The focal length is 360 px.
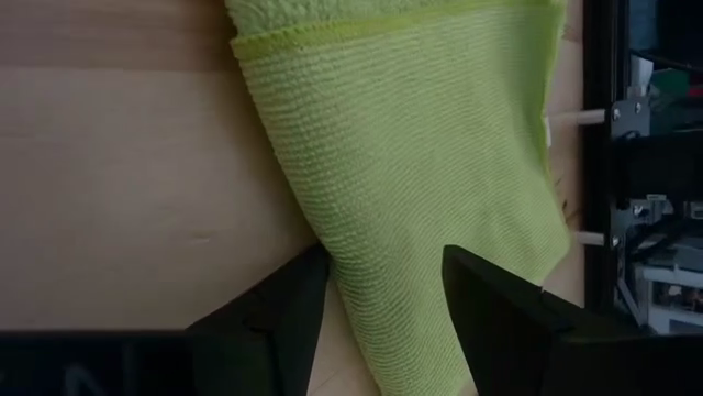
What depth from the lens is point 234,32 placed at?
0.080 m

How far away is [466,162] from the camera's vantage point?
148 millimetres

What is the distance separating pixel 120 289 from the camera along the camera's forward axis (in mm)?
65

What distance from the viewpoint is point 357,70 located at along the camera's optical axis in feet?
0.318

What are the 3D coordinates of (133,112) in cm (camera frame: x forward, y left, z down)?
(6.4, 4.0, -1.6)

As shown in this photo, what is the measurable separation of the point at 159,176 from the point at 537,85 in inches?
7.17

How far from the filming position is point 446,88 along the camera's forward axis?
13.6cm

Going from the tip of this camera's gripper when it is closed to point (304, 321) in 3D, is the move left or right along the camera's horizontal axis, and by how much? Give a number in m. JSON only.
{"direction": "left", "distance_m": 0.021}

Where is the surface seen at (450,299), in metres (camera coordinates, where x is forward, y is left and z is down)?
(0.094, -0.026, 0.026)

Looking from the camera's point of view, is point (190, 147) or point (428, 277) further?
point (428, 277)

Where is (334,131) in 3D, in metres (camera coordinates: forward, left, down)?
(0.091, 0.005, -0.018)

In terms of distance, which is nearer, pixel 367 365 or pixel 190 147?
pixel 190 147

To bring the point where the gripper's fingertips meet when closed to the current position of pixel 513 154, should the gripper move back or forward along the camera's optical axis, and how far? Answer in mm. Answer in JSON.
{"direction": "forward", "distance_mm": 65}

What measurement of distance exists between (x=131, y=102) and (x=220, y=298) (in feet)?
0.144

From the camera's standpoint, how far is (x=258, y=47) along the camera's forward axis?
0.078m

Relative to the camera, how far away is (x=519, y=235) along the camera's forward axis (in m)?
0.178

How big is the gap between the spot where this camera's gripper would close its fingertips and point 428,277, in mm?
26

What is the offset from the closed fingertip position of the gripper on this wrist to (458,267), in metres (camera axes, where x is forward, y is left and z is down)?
(-0.020, -0.016, -0.002)

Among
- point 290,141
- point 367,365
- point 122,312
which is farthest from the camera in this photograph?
point 367,365

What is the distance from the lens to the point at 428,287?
0.127 meters

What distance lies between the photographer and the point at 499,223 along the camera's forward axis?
165 mm

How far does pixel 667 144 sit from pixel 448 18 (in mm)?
267

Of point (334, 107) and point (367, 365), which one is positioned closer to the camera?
point (334, 107)

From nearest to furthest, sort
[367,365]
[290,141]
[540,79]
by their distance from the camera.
[290,141], [367,365], [540,79]

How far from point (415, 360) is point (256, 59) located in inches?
4.15

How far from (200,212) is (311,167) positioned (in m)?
0.029

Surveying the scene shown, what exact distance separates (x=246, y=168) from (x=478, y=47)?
11.5 centimetres
